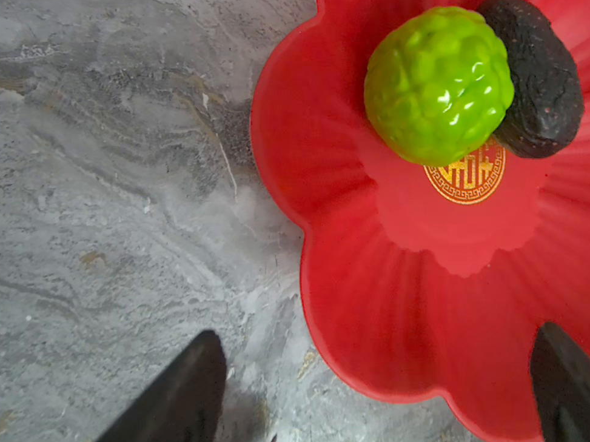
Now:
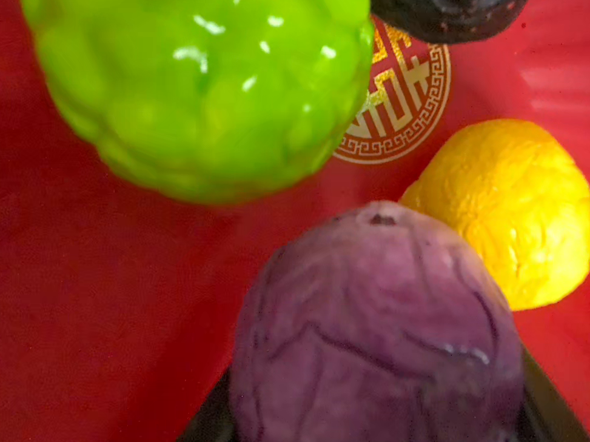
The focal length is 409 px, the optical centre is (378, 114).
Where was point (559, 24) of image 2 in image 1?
[565, 176]
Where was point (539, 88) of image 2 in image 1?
[542, 212]
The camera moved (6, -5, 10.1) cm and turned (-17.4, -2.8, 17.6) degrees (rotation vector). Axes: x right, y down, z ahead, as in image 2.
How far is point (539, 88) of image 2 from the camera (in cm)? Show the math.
Same point in image 1: (542, 212)
Lens distortion: small, but non-square pixels can throw off triangulation
Depth ≈ 15.9 cm
